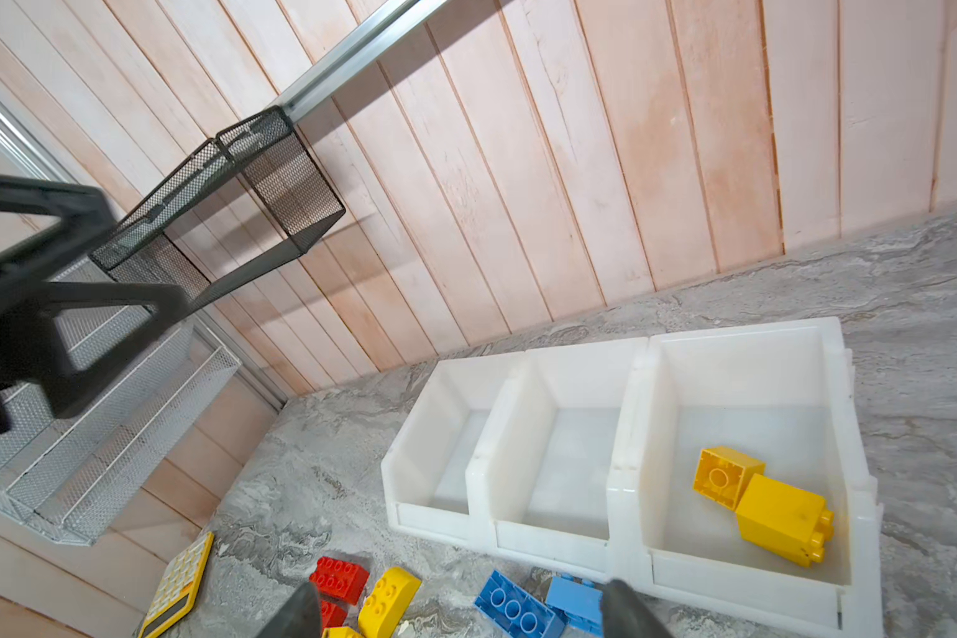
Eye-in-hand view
The end effector points straight at the blue brick seen at (x=527, y=620) after shifting 53 mm to the right and 210 mm down.
In the left-right direction, the yellow lego seen at (x=784, y=519) is displaced from the claw by 202 mm to the right.
Right now, the yellow brick seen at (x=726, y=470) is 279 mm from the gripper tips.
